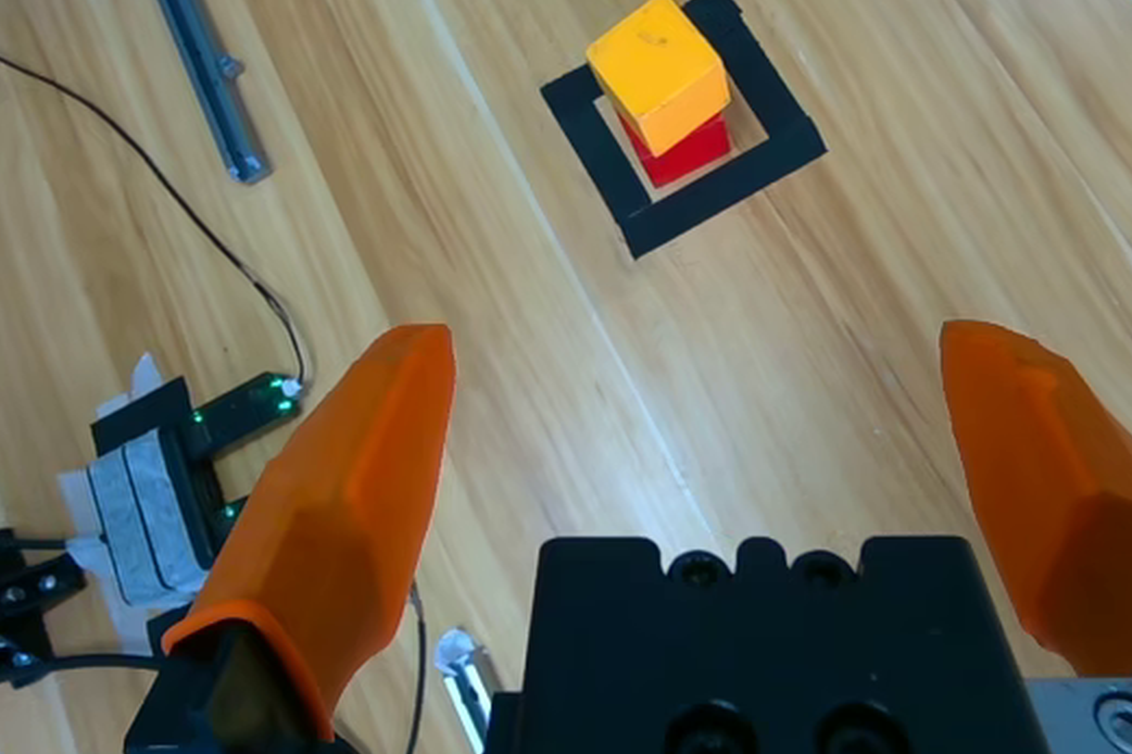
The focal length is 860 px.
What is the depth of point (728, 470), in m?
0.37
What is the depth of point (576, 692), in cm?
7.0
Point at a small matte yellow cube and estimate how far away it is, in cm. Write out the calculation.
Pixel: (657, 68)
Opposite edges: (620, 21), (699, 126)
Size in the image = √((699 − 620)² + (126 − 21)²) = 131 px
True size ≈ 5.1 cm
Depth = focal length × true size / size in the image = 860 × 5.1 / 131 = 33.5 cm
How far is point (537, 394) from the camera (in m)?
0.39
